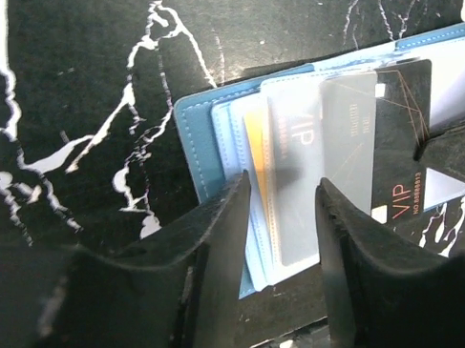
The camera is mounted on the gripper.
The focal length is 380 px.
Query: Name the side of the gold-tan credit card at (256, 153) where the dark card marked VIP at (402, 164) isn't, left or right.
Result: left
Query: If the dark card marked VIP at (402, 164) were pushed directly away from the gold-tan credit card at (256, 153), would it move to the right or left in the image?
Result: right
